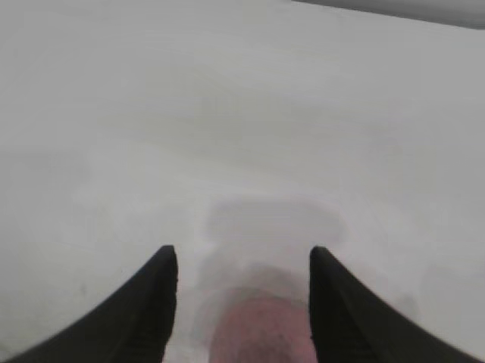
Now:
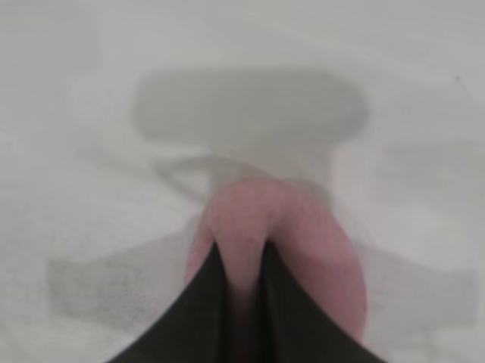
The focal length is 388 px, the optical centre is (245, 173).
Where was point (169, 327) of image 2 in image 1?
on the gripper
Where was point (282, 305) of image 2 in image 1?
on the gripper
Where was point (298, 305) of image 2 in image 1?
on the gripper
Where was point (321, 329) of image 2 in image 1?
on the gripper
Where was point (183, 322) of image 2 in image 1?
on the gripper
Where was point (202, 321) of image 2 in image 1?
on the gripper
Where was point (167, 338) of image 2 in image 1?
on the gripper
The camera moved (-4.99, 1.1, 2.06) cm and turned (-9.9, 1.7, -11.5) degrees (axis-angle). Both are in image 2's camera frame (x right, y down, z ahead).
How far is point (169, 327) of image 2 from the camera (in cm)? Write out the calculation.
Match in image 1: it moves with the camera, so can't triangulate
Depth: about 7.6 cm
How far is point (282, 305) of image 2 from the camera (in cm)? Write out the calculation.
Match in image 1: it moves with the camera, so can't triangulate
Depth: about 8.6 cm
